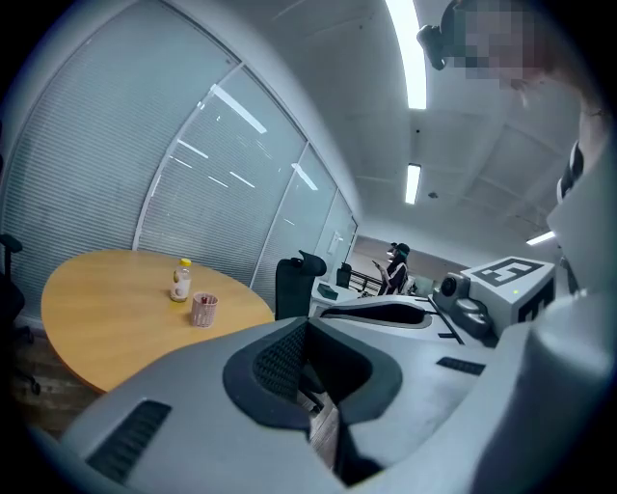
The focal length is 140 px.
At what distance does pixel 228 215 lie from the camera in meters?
1.163

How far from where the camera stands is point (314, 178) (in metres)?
1.953

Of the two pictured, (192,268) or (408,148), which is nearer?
(192,268)

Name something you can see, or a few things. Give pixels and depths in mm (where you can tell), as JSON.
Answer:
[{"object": "pen holder", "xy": [203, 310], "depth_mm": 406}, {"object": "person", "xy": [395, 269]}]

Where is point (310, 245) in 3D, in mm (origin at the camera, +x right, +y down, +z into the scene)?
(33, -22, 2372)

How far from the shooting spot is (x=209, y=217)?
1.030 meters

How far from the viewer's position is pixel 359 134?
93.52 inches

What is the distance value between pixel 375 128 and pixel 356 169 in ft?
3.208

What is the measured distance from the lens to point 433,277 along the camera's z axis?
3.708 meters

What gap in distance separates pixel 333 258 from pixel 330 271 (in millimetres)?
336

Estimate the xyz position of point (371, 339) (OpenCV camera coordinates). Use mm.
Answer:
(33, 49, 66)

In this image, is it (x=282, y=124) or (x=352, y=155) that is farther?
(x=352, y=155)

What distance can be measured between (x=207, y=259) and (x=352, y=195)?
118.70 inches

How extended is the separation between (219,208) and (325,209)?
172.7 centimetres

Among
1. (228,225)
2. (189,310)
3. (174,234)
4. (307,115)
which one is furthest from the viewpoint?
(307,115)

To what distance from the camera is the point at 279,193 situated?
1.540m

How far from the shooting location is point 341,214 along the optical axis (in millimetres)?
3030

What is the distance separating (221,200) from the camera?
1066 mm
